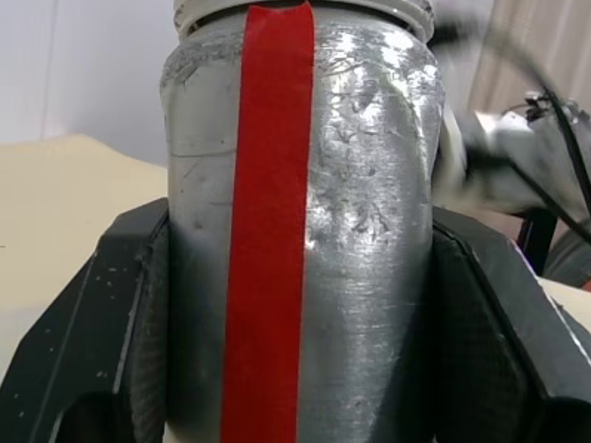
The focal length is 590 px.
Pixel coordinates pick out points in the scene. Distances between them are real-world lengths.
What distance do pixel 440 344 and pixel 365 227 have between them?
1.9cm

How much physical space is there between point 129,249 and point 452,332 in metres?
0.043

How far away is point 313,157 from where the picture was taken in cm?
7.6

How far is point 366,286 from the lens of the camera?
0.247 feet

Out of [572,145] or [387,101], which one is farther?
[572,145]

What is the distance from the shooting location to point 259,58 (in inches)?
3.05

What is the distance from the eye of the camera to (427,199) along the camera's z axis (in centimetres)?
8.5

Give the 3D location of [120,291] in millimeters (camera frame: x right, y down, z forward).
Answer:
(-21, 8, 69)

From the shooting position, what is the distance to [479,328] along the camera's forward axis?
0.071 m

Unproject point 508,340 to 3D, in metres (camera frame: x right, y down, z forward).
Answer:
(0.023, 0.013, 0.066)

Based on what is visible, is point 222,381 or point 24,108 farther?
point 24,108

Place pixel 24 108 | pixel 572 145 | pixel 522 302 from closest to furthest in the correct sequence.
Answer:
pixel 522 302 < pixel 572 145 < pixel 24 108

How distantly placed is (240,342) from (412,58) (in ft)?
0.160

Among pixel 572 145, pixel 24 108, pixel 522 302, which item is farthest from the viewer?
pixel 24 108

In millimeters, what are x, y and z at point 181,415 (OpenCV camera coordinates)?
(-15, 26, 79)

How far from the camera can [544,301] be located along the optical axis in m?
0.070

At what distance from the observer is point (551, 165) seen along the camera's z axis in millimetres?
329

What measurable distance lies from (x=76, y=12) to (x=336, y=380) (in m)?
0.804

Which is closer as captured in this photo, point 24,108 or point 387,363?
point 387,363

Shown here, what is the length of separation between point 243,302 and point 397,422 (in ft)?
0.083

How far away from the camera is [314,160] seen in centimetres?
7.6

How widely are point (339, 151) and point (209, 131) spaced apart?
0.018 meters

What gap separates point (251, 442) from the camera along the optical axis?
7.0 centimetres
